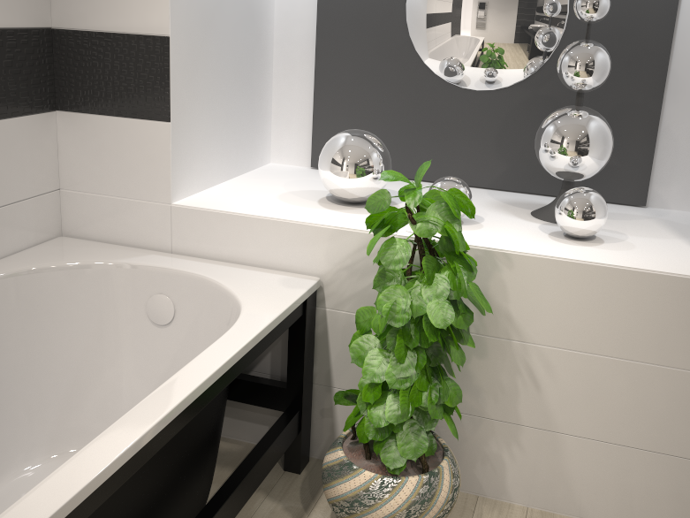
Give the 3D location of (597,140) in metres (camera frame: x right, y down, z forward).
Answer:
(0.83, -0.39, 2.57)

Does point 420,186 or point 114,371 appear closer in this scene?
point 420,186

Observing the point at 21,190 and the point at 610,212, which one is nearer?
the point at 21,190

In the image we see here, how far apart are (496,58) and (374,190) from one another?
0.74 metres

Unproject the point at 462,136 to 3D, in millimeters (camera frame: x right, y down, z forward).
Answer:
(470, -489, 3113)

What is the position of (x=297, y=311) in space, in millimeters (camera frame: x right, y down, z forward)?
(-147, 162, 2429)

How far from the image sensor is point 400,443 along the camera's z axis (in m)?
2.21

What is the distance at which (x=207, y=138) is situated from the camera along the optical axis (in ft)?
9.33

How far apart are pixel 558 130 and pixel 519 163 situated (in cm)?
48

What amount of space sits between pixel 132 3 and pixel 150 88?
0.91ft

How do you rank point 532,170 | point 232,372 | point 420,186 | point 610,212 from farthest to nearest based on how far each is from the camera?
point 532,170 → point 610,212 → point 420,186 → point 232,372

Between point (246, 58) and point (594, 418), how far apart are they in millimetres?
1832

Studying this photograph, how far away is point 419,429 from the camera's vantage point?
2.22 metres

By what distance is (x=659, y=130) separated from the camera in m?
2.90

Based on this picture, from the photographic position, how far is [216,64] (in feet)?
9.26

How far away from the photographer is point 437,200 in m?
2.30

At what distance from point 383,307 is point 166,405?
2.14 ft

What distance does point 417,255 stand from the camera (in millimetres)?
2439

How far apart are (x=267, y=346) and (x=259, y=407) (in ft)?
2.05

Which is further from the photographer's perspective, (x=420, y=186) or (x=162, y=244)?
(x=162, y=244)

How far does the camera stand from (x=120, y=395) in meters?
2.68

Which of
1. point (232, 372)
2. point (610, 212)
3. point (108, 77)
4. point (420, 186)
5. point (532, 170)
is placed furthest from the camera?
point (532, 170)

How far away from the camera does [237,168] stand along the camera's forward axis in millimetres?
3122
